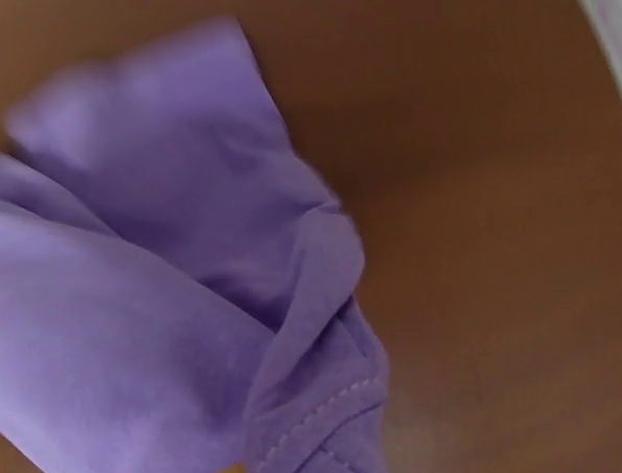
In the real scene, the spot at pixel [600, 372] and the spot at pixel [442, 226] are separated by 16 cm, point to point.
The real-world distance between the spot at pixel [168, 234] and the spot at pixel [204, 176] is approximately 3 cm.
The distance between the lens and the spot at pixel [608, 313] is 24 cm.
Relative to the camera, the spot at pixel [442, 226] sits at a depth of 23 cm.
Relative to the camera, the spot at pixel [408, 277] sits at a depth of 23 cm.
The camera is separated from the spot at pixel [600, 372] by 23 cm.
The range from the camera to the spot at pixel [204, 176] is 22 cm.
The camera is separated from the spot at pixel [168, 234] by 22 cm.
